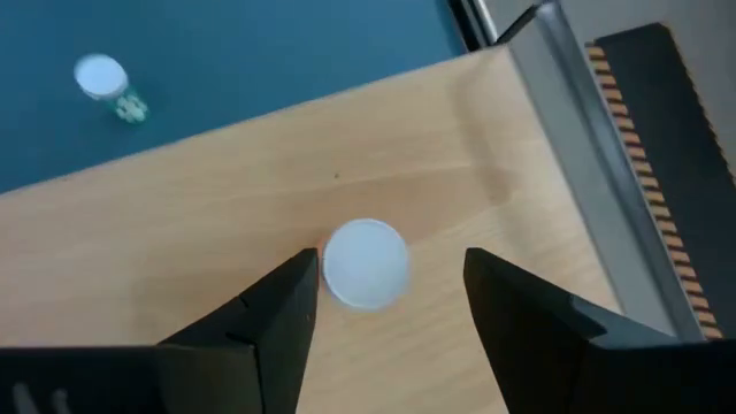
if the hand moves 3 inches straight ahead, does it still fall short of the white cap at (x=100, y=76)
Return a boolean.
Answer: true
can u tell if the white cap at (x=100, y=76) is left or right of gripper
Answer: Left, I think.
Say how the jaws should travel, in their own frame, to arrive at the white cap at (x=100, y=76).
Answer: You'd move 7.1 inches to the left, 1.9 inches up and 6.0 inches forward.
